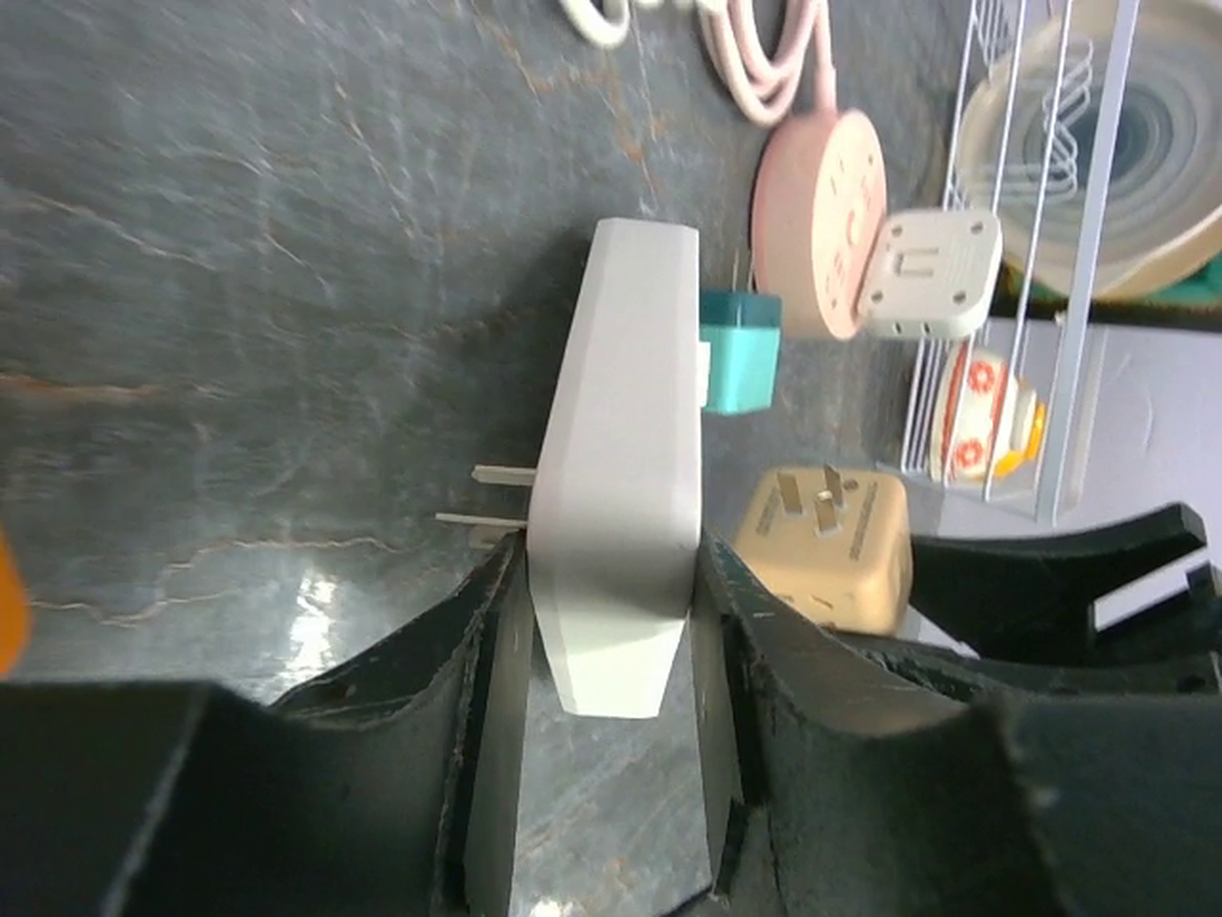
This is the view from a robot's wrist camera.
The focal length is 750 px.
If the block near (615, 459) stays put, does the small white adapter need a nudge closer to the camera or farther from the camera to meet it?
=> Closer.
If the small white adapter stays put, which way does the block near (615, 459) go to reach it, right or left?
=> Right.
Against the block near (615, 459), is the small white adapter down or up in the picture?
=> Up.
I'm curious, is the block near (615, 459) narrower than 0.02 m? Answer yes or no.
=> No.
So the gripper opens to 0.03 m. Is the small white adapter too wide for it? Answer yes or no.
=> Yes.
